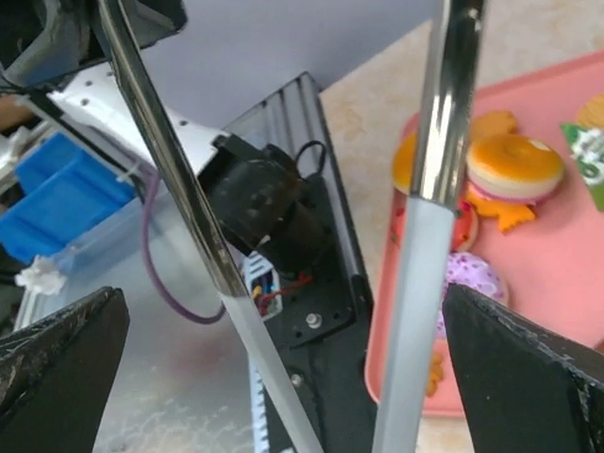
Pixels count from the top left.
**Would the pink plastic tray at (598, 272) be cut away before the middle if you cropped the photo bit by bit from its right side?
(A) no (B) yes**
(B)

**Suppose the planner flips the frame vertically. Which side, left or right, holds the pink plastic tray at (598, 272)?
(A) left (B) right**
(B)

